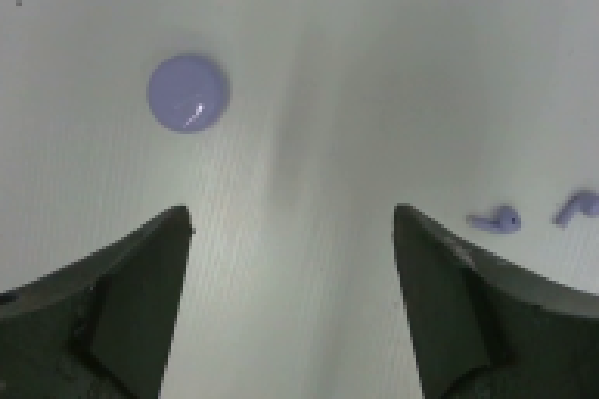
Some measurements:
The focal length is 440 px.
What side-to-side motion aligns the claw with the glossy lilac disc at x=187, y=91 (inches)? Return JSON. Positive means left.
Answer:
{"left_in": 2.6}
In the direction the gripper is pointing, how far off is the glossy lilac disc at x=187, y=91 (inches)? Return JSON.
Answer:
{"value_in": 5.0}
